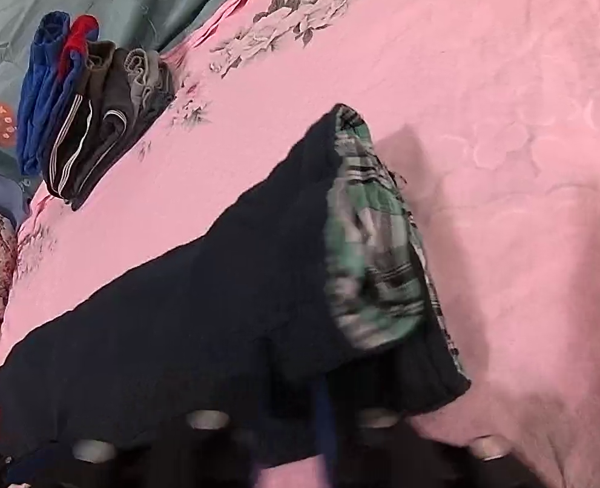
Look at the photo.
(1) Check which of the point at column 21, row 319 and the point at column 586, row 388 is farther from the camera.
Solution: The point at column 21, row 319
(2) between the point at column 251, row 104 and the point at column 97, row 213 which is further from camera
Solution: The point at column 97, row 213
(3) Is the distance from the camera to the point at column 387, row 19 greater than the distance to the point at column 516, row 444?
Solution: Yes
